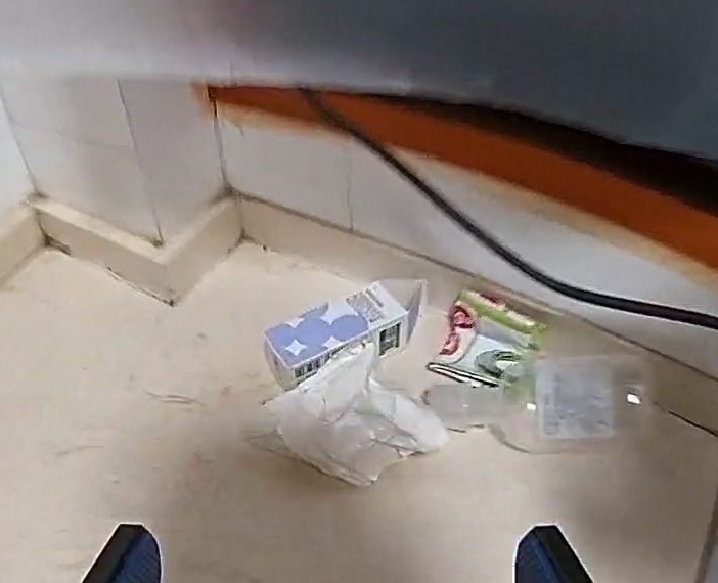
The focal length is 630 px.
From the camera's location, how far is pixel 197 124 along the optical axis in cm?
41.3

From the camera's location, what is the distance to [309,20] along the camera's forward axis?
22.1cm

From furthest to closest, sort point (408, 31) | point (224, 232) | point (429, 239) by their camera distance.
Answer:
1. point (224, 232)
2. point (429, 239)
3. point (408, 31)

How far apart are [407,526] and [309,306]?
0.175 metres

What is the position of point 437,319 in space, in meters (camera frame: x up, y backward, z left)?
(-0.019, -0.426, -0.053)

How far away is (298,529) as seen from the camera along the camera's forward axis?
32.1cm

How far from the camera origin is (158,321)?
43.2cm

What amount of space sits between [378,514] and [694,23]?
0.280 m

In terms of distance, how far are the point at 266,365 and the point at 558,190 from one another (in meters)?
0.211

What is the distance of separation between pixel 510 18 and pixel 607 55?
0.036 m

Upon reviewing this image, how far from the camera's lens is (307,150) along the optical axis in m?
0.404

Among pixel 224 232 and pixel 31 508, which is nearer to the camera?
pixel 31 508

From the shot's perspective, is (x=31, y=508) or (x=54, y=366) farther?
(x=54, y=366)

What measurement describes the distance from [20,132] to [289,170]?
0.220 m

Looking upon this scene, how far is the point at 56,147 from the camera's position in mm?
421

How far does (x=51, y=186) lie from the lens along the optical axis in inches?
18.26

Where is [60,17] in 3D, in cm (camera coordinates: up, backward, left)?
(11.6, -22.2, 11.9)

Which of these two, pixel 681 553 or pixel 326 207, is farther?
pixel 326 207

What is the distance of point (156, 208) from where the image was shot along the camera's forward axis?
0.413 metres

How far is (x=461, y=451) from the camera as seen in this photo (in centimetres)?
35.5

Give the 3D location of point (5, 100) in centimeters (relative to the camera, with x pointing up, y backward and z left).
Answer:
(15.5, -41.4, 26.5)

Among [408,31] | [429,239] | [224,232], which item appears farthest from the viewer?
[224,232]

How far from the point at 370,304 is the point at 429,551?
0.154 m
